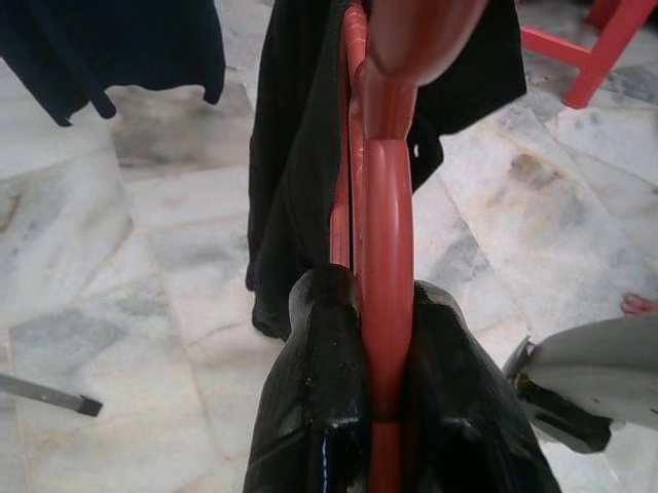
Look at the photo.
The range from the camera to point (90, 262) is 79.5 cm.
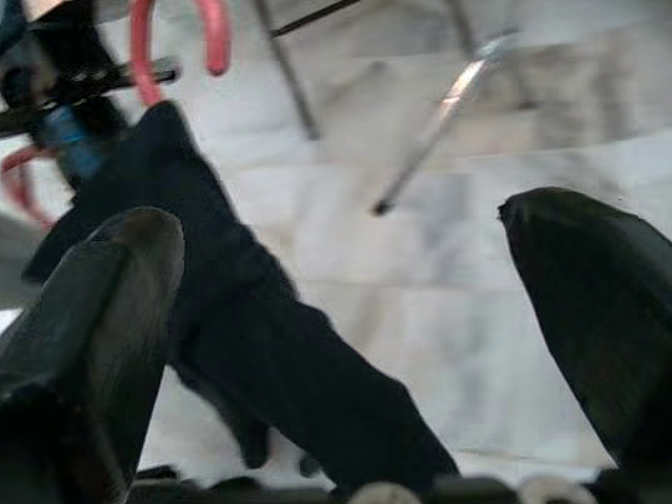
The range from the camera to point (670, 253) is 7.0 cm.
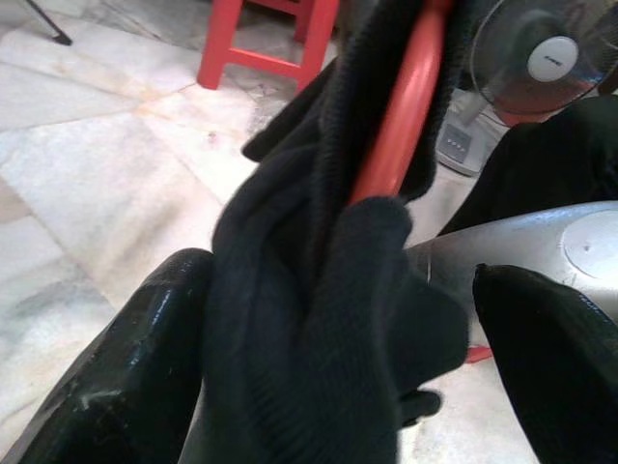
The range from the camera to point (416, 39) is 7.8 cm.
